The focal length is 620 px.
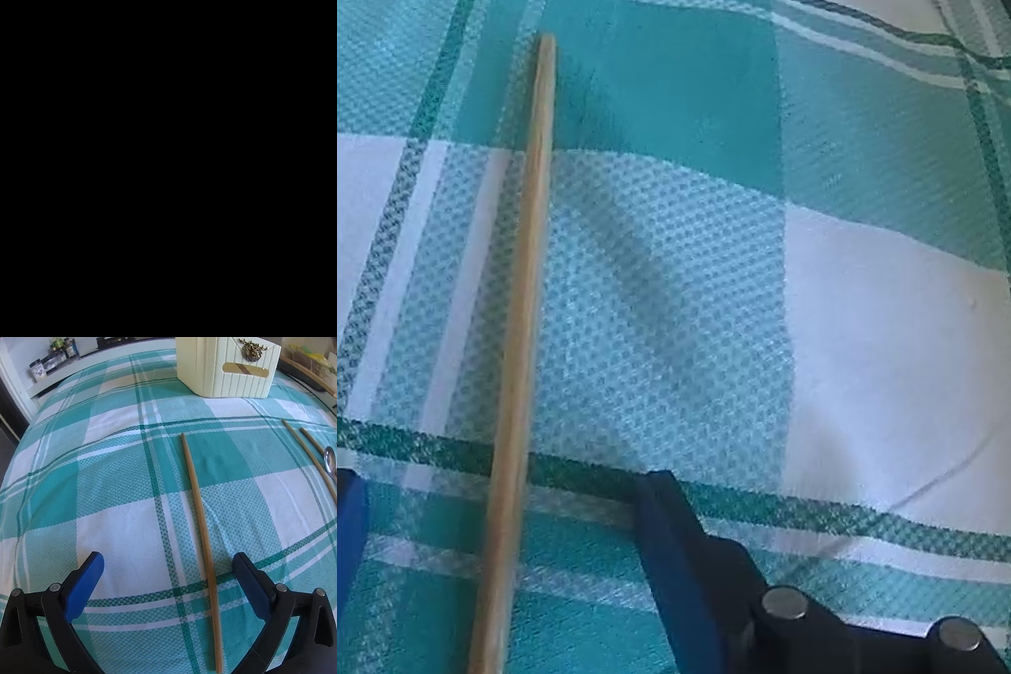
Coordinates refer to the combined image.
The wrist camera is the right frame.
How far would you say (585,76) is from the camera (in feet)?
0.538

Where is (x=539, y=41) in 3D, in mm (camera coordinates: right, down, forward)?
(-36, -88, 166)

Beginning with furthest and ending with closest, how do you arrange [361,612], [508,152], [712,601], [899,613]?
1. [508,152]
2. [899,613]
3. [361,612]
4. [712,601]

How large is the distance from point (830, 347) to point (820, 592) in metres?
0.056

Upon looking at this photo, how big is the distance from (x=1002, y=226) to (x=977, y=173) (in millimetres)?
20

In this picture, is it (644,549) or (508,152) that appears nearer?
(644,549)

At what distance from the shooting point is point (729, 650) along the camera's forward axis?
76 millimetres

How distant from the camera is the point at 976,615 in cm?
13.1

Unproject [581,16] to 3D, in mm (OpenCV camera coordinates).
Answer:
(-24, -99, 173)

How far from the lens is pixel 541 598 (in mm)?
115

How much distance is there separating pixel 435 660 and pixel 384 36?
0.559 feet

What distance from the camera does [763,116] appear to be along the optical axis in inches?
6.73

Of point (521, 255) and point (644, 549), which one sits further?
point (521, 255)

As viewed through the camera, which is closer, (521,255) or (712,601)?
(712,601)

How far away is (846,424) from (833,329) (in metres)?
0.023

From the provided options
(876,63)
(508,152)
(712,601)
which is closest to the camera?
(712,601)

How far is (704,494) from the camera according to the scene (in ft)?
0.429

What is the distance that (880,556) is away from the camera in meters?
0.131

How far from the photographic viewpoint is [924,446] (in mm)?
144

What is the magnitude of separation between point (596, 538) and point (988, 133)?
0.602 ft

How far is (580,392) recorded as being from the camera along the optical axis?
0.435 feet

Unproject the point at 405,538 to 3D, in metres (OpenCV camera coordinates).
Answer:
(-0.052, 0.042, 0.113)

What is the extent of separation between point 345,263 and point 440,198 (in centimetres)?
2.9
